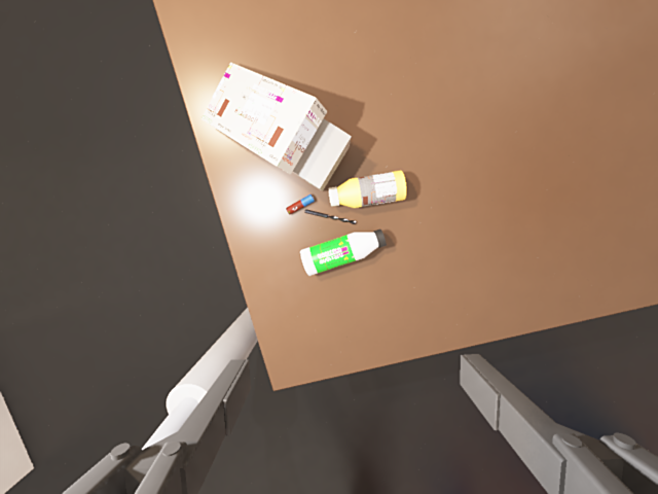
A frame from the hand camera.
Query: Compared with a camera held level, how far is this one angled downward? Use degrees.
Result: 82
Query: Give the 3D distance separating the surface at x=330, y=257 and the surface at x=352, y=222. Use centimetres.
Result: 7.7
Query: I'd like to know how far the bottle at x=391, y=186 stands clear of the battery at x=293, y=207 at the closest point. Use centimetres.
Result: 2.8
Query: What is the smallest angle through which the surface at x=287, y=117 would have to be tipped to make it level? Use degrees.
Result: 30
